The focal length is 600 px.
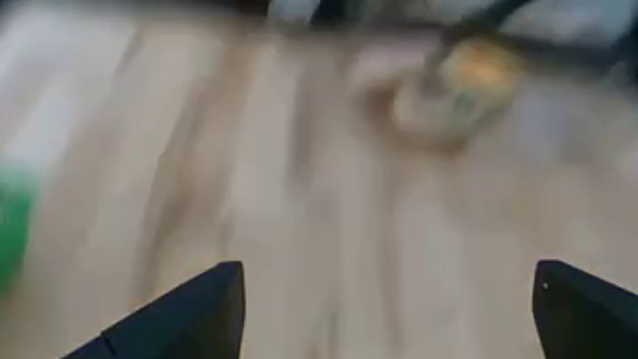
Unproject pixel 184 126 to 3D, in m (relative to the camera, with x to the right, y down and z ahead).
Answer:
(-0.116, -0.045, 0.523)

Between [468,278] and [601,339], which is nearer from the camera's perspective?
[601,339]

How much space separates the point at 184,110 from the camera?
543 mm

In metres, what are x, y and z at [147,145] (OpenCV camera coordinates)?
(-0.141, -0.028, 0.498)

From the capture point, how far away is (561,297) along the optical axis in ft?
0.313

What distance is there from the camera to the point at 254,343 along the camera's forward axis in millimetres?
368

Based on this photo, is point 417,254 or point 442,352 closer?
point 442,352

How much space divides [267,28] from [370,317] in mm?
404

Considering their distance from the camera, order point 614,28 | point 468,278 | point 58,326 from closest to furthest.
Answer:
1. point 58,326
2. point 468,278
3. point 614,28

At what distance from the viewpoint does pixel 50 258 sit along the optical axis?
0.395 metres

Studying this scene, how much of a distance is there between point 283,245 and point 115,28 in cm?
34.5

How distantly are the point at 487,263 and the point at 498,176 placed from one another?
0.370 feet

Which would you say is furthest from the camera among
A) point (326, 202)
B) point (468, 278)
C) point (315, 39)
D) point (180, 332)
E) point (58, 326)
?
point (315, 39)

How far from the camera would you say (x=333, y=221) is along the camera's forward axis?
18.07 inches

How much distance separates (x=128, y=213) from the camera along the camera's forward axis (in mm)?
436

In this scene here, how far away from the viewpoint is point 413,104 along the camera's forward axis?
555 mm

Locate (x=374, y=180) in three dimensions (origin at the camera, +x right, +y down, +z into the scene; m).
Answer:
(0.047, 0.001, 0.503)

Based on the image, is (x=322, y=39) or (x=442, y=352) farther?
(x=322, y=39)

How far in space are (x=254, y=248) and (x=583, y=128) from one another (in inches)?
15.31

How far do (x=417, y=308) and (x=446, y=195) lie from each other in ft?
0.420

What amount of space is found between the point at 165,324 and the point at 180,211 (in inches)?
14.79

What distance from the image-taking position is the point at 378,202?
1.585 feet

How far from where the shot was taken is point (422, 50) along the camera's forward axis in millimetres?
589
